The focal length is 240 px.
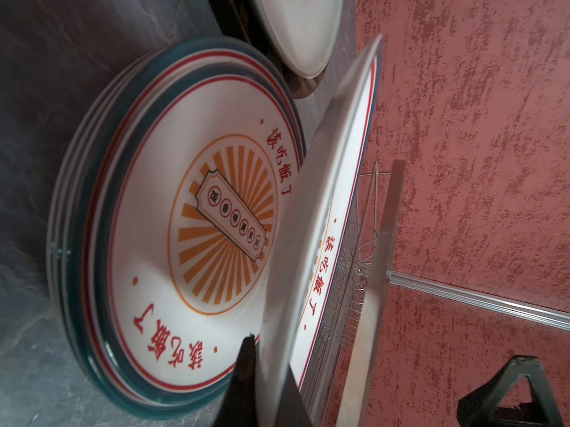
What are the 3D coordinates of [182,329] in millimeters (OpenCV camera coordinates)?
(-56, 59, 125)

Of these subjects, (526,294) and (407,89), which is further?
(526,294)

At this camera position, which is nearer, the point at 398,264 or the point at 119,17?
the point at 119,17

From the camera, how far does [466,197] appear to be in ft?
2.075

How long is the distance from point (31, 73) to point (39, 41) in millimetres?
12

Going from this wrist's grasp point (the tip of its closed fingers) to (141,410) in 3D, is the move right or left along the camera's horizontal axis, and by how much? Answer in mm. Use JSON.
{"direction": "left", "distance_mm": 50}

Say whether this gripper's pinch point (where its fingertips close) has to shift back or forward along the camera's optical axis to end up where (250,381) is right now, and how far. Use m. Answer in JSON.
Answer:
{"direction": "back", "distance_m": 0.022}

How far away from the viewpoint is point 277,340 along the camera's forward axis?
67mm

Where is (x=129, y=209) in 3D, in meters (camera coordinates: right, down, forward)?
(-0.060, -0.001, 0.086)

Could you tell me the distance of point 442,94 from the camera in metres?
0.502

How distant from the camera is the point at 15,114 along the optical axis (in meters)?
0.075

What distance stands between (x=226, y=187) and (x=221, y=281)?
5.8cm

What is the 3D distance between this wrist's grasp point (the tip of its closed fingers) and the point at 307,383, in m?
0.491

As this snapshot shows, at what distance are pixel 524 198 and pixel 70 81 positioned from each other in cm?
78.2

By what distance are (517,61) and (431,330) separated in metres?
0.724

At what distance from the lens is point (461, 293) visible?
87.2 centimetres

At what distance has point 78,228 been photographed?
0.222ft

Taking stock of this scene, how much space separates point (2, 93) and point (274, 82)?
0.132 meters

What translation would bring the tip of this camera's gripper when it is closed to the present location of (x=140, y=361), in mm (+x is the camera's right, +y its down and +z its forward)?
(-51, 8, 2)

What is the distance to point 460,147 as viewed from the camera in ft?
1.829

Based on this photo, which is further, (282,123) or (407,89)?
(407,89)

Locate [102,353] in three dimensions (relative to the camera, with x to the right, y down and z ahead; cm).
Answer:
(-6.5, 4.7, 7.9)

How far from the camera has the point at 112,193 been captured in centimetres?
7.5

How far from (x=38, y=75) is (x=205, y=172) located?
73mm

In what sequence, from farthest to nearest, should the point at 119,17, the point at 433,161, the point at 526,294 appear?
the point at 526,294 > the point at 433,161 > the point at 119,17

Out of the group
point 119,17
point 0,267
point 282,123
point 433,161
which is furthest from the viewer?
point 433,161

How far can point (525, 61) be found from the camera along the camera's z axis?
1.410 ft
